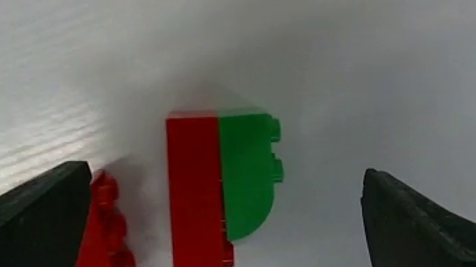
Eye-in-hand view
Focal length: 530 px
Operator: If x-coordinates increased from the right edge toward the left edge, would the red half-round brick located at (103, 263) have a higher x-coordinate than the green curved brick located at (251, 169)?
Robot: yes
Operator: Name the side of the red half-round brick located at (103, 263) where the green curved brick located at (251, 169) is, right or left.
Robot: right
